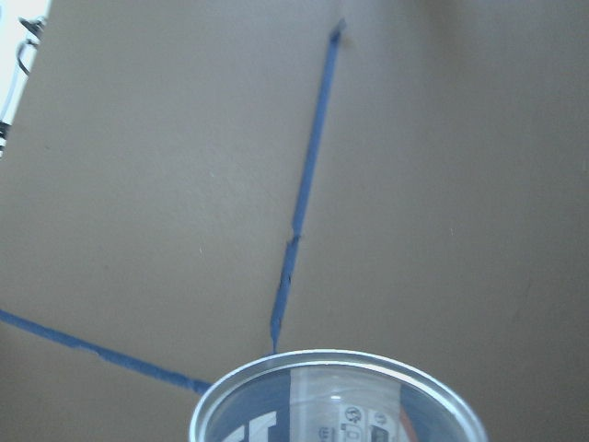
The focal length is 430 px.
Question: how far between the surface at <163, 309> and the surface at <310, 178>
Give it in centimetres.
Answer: 16.7 cm

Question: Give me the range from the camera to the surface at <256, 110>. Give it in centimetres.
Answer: 37.3 cm

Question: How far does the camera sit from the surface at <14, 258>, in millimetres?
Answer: 441 mm

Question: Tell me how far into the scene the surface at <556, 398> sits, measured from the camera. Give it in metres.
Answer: 0.251 m

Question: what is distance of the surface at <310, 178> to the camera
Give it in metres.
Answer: 0.341 m

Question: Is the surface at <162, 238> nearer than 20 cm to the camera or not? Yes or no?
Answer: no

